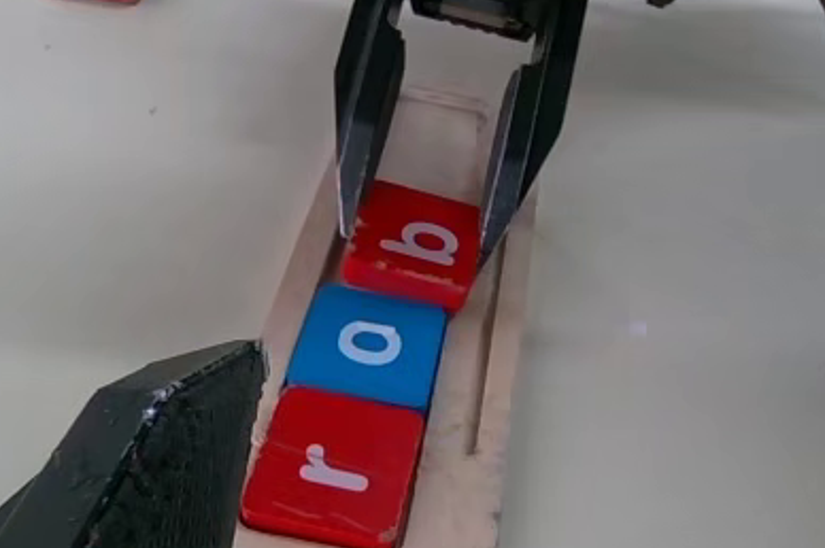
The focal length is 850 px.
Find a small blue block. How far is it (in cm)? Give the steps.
Location: (364, 345)
Edges: (301, 332), (437, 361)
Size in the image = √((437 − 301)² + (361 − 332)²) = 139 px
True size ≈ 3.1 cm
Distance from the camera = focal length × true size / size in the image = 850 × 3.1 / 139 = 19.0 cm
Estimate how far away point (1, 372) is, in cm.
17.7
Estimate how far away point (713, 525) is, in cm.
18.6
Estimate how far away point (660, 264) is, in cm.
24.1
